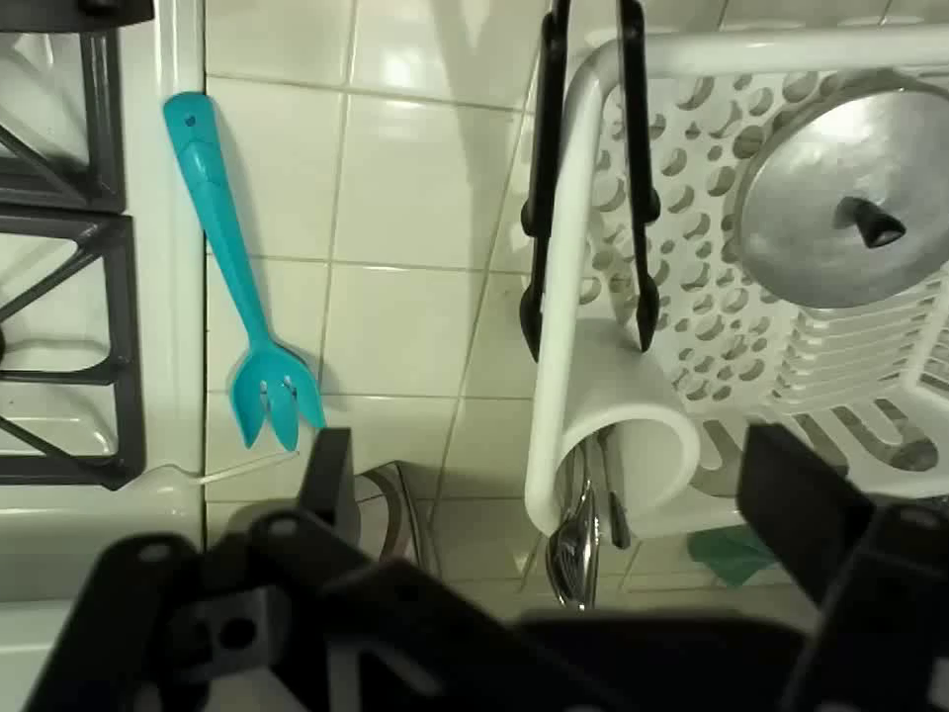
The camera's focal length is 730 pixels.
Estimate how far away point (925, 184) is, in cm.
46.9
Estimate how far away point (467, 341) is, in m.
0.553
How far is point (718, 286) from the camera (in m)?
0.553
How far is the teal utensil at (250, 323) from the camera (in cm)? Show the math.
Physical size ≈ 26.3 cm
Opposite edges: (174, 96), (292, 449)
Apparent size = √((292 - 174)² + (449 - 96)²) = 372 px
Distance from the camera = focal length · physical size / apparent size = 730 · 26.3 / 372 = 51.6 cm
